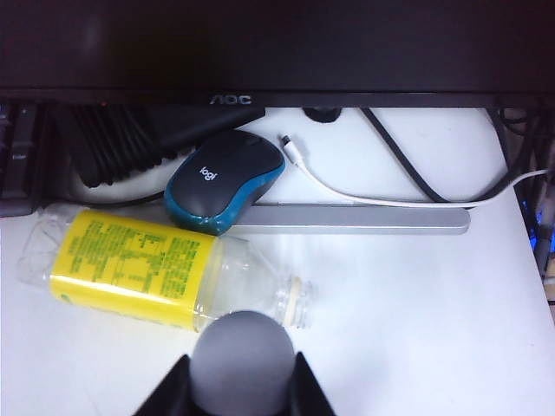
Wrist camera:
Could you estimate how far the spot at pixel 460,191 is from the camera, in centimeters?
Roughly 31.4 cm.
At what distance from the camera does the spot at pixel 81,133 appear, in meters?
Roughly 0.281 m.
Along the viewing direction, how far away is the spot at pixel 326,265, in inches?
Roughly 11.4 in.
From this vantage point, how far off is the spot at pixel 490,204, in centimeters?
Roughly 31.3 cm.
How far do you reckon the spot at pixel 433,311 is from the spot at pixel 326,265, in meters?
Roughly 0.081 m.
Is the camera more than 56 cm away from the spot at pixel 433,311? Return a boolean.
False
